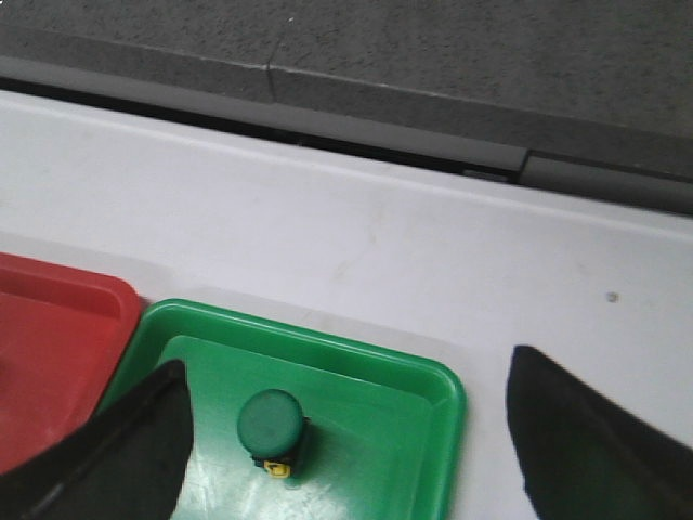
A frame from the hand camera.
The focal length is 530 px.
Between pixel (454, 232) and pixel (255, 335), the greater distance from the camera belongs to pixel (454, 232).
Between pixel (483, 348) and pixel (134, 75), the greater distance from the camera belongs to pixel (134, 75).
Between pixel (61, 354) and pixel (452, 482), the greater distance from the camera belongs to pixel (61, 354).
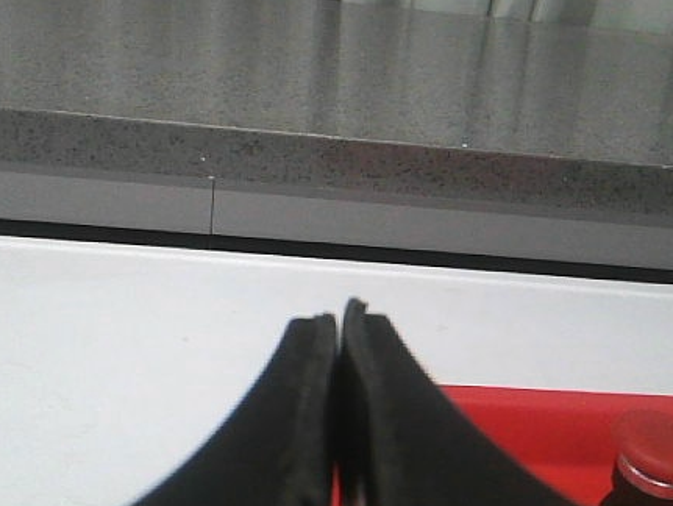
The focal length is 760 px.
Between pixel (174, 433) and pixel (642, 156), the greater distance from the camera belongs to pixel (642, 156).
